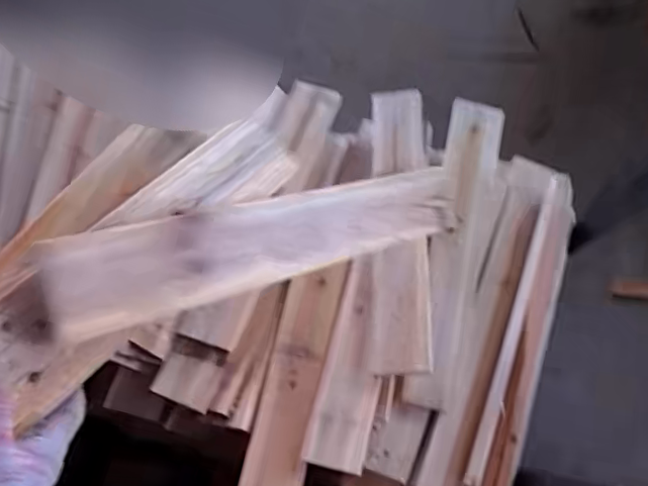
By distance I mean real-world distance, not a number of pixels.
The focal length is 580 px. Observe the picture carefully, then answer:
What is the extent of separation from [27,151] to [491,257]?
2.599ft

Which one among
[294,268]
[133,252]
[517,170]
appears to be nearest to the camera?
[133,252]

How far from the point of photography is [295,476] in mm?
777

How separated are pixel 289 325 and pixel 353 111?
53.80 inches

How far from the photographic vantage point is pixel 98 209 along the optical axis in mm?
541

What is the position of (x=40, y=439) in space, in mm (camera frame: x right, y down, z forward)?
(-213, 148, 440)

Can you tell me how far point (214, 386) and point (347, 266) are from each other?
0.26 meters

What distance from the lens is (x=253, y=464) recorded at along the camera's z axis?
0.79 meters

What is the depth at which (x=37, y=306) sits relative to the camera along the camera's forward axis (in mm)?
462

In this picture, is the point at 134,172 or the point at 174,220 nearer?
the point at 174,220

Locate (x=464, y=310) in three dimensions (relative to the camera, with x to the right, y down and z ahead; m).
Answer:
(0.235, 0.113, 0.962)

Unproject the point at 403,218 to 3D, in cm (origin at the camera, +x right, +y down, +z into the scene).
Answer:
(9.7, -3.0, 69.8)

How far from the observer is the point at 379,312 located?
843 mm

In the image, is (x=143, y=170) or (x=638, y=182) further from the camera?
(x=638, y=182)

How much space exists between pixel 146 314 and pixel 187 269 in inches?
2.16

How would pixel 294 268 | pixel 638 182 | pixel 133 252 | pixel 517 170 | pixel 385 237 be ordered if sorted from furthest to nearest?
pixel 638 182, pixel 517 170, pixel 385 237, pixel 294 268, pixel 133 252

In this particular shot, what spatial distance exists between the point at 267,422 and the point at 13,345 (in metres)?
0.42

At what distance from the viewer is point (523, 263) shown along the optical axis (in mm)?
938

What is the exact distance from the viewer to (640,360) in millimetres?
2495

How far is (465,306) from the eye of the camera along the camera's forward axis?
963 mm

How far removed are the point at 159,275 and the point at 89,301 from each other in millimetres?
63

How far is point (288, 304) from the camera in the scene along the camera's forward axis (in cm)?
86.9

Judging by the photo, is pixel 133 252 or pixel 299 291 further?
pixel 299 291
